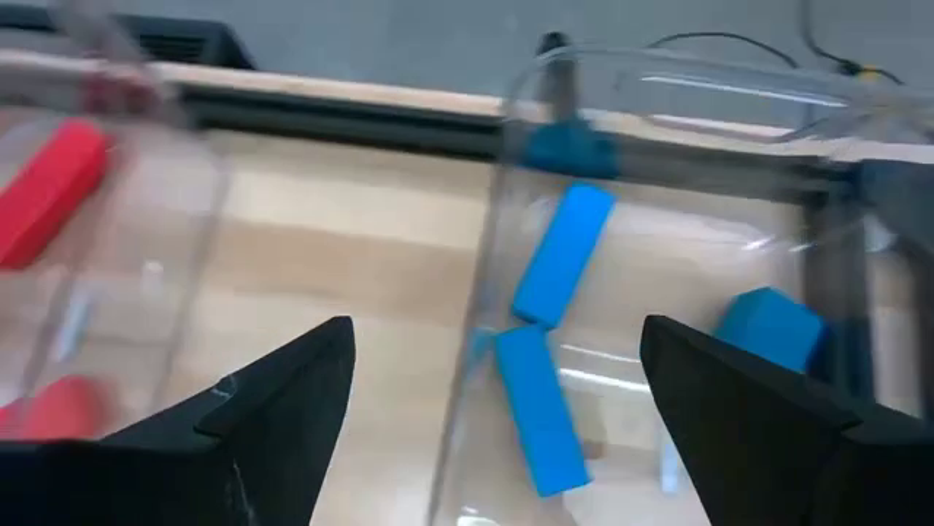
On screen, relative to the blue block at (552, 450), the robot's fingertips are higher.
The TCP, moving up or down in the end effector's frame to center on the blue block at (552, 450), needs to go 10.0 cm down.
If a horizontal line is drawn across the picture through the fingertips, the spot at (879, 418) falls below it.
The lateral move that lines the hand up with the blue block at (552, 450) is 2.9 cm to the right.
